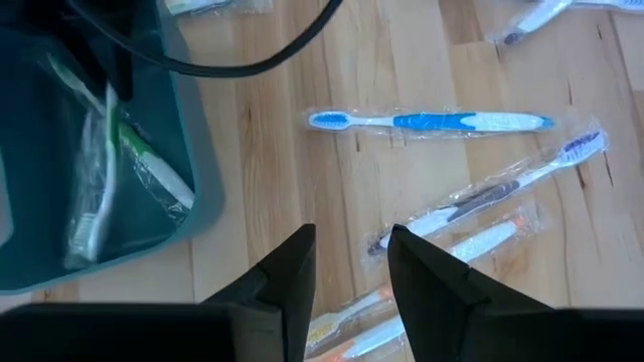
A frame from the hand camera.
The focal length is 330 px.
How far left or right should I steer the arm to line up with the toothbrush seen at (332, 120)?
Left 0.3 cm.

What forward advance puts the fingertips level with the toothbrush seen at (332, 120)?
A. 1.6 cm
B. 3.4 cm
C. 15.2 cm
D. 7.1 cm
C.

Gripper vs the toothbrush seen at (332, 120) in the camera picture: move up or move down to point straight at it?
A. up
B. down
A.

